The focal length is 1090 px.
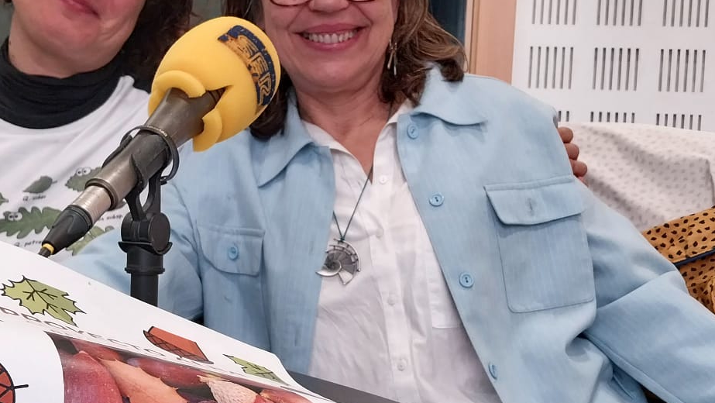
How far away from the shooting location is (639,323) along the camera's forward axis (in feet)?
4.64

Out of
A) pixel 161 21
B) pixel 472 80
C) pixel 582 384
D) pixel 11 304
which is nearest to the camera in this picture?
pixel 11 304

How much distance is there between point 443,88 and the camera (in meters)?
1.61

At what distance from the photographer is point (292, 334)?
4.87ft

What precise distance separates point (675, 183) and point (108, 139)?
3.10 feet

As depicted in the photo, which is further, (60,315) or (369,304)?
(369,304)

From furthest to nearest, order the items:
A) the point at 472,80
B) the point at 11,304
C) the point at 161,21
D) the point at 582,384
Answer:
the point at 161,21 → the point at 472,80 → the point at 582,384 → the point at 11,304

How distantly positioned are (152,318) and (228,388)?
5.4 inches

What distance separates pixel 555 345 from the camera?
140cm

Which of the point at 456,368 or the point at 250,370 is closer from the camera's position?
the point at 250,370

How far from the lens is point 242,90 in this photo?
105 cm

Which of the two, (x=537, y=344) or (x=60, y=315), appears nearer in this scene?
(x=60, y=315)

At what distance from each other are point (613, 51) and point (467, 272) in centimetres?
135

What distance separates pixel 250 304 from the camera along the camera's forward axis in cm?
152

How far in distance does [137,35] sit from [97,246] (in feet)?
2.74

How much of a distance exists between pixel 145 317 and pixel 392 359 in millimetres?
574

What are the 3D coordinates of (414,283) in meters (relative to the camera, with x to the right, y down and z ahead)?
(0.08, 0.11, 1.48)

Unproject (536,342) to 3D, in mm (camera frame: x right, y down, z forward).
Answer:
(231, 183, 1412)

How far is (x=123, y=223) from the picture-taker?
0.98 m

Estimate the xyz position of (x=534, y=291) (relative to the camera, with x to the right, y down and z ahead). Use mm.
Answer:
(235, 120, 1461)

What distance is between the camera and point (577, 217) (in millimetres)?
1492

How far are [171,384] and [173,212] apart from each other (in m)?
0.71

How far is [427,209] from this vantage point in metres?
1.49
